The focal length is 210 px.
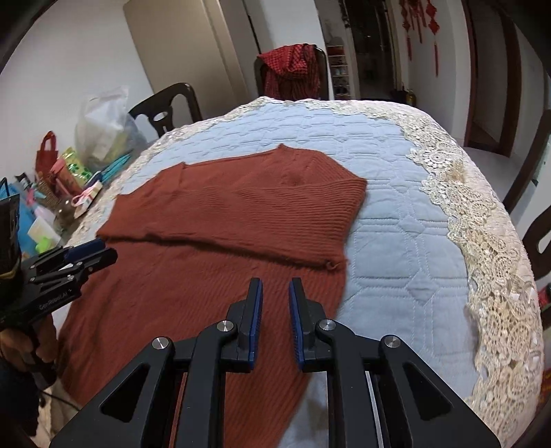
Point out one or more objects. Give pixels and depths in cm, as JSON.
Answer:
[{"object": "rust-red ribbed sweater", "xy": [193, 283], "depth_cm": 17.0}, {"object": "pale blue quilted cloth", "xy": [413, 224], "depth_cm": 16.2}]

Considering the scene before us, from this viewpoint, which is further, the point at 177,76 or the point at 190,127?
the point at 177,76

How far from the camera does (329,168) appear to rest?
9.06 inches

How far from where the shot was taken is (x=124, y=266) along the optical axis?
0.205 metres

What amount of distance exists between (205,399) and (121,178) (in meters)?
0.630

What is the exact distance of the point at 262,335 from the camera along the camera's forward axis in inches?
5.01

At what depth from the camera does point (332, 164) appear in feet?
0.766

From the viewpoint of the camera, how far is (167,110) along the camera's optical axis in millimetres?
735

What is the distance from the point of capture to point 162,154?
0.457 meters

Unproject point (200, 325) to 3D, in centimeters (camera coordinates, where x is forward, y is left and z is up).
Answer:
(14.0, 5.4, -7.0)

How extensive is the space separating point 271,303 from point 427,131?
373 millimetres

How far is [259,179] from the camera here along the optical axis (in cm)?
24.9

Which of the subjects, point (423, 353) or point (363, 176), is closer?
point (423, 353)

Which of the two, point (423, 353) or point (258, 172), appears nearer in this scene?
point (423, 353)

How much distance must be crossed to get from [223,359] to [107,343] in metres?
0.173

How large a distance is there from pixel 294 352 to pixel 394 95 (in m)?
3.598

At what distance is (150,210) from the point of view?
0.270 m

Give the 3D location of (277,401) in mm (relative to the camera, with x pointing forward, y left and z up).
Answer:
(96, -2, -100)
